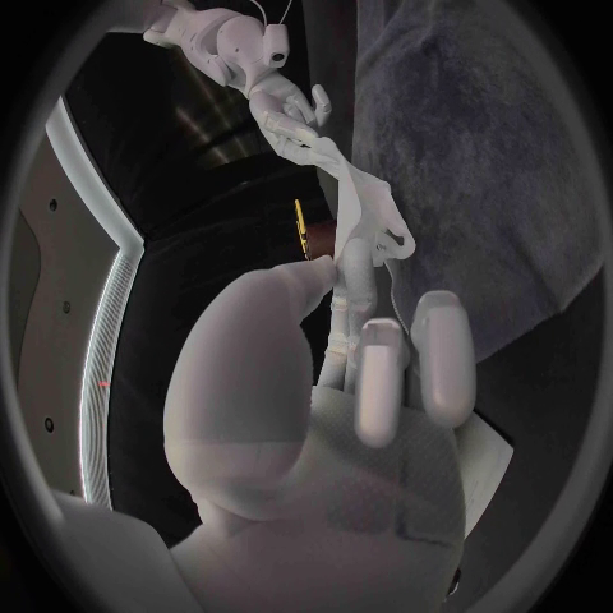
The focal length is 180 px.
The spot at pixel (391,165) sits 16.6 centimeters from the camera.
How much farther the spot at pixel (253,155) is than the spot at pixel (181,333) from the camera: 17.6 centimeters.
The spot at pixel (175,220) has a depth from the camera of 105.1 centimeters.
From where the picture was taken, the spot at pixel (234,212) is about 99.1 centimeters away.
